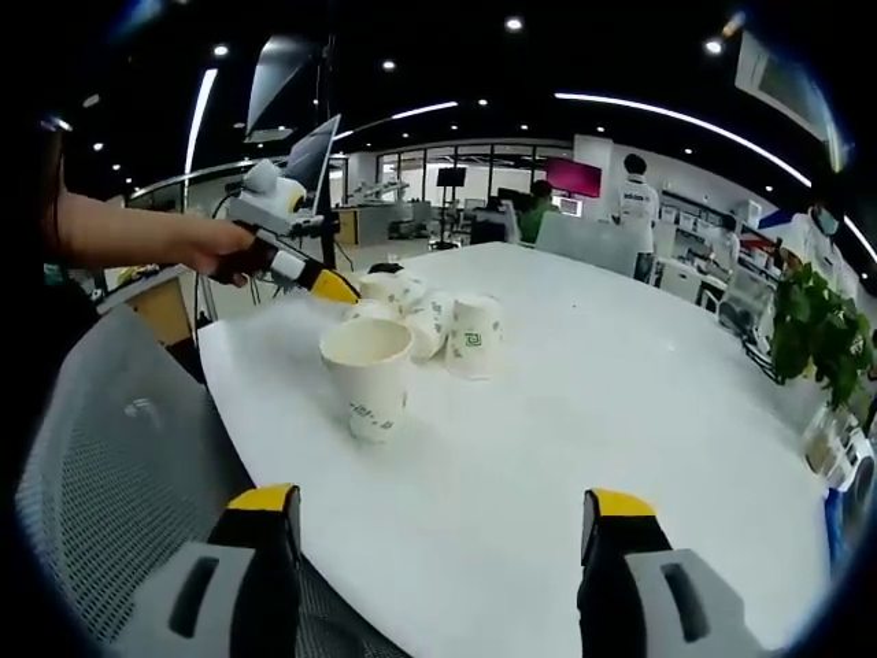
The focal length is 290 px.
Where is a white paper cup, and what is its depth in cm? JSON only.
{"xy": [366, 350], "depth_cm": 24.9}
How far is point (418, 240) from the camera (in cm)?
505.0
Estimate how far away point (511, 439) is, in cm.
25.4
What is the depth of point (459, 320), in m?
0.31
